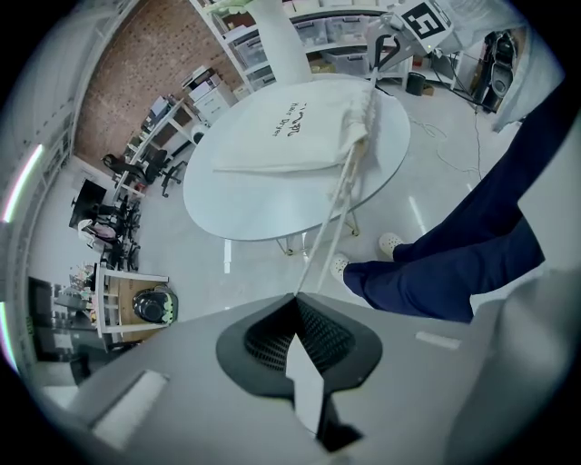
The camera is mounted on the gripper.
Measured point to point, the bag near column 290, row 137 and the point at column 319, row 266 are 0.691m apart.
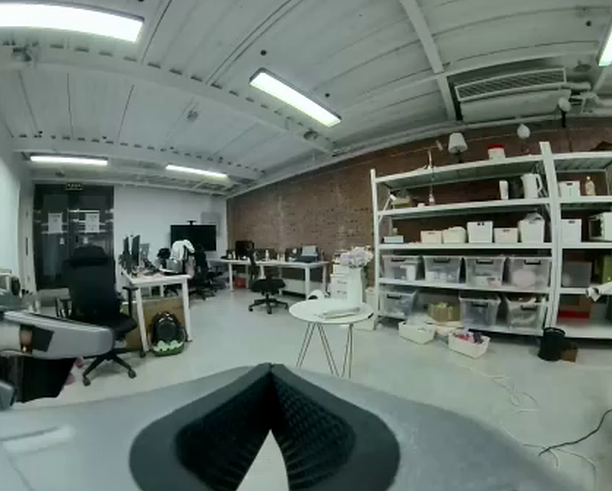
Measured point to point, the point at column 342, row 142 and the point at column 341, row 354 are 3.426m apart.
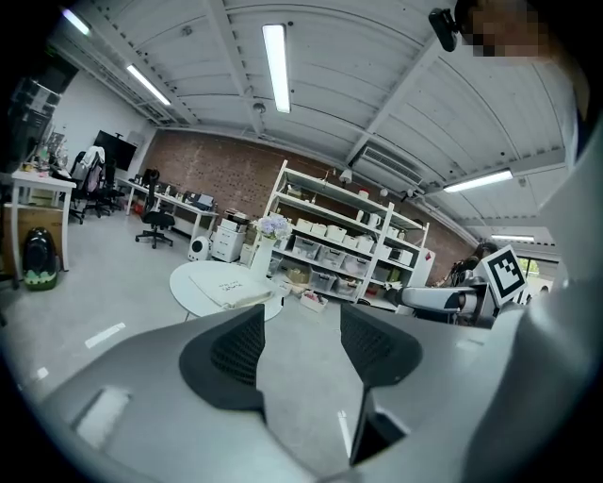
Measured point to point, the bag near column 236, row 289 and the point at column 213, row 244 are 2.176m apart.
